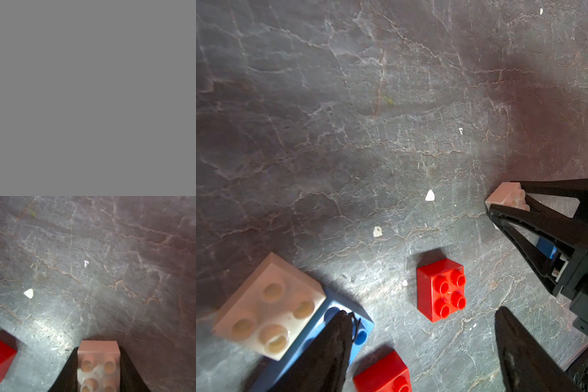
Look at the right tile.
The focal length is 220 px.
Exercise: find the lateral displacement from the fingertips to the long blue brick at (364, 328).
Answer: Left by 3.3 cm
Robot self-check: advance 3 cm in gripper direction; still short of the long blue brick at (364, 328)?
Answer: No
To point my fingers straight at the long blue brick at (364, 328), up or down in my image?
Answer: Down
